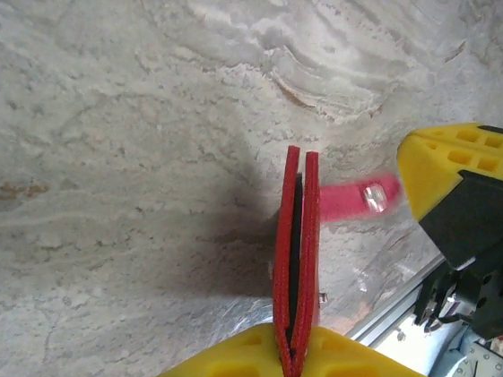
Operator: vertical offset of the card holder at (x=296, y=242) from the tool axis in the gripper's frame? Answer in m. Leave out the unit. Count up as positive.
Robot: +0.027
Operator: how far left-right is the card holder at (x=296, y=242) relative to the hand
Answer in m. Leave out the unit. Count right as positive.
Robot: +0.001
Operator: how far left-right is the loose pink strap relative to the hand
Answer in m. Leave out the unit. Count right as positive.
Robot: +0.028
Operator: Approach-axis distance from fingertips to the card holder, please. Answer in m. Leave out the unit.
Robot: 0.008
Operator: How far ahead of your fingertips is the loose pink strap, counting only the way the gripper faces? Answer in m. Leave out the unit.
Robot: 0.098
